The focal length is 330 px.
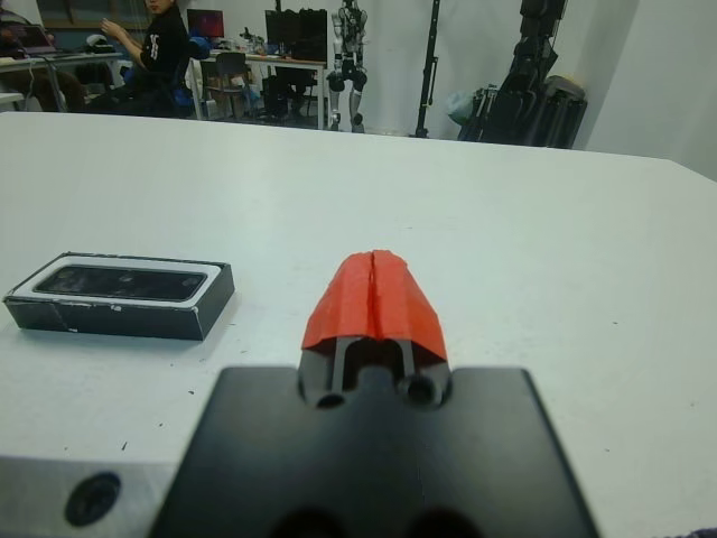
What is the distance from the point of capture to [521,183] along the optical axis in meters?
0.438

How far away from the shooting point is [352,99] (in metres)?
2.612

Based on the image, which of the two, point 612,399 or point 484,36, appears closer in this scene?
point 612,399

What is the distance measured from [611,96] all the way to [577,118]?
26.9 centimetres

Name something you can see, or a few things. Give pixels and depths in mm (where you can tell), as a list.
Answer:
- dark strip (122,280): 185 mm
- seated person (157,44)

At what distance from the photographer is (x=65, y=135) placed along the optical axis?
474 mm

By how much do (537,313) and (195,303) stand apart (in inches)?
8.06

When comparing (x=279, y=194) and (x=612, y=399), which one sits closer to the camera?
(x=612, y=399)

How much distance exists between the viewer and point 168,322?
0.563 ft

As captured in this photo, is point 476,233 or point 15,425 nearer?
point 15,425

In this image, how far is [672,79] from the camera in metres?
1.854

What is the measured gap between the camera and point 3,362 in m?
0.158

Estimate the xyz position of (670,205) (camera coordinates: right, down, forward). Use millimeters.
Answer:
(380, -107, 415)

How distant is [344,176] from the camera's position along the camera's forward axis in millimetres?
410

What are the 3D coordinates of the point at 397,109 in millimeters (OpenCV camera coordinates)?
(239, -1565, 2886)

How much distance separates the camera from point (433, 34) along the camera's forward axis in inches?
95.49

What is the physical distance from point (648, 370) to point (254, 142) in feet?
1.733

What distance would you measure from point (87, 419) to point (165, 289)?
0.228 feet
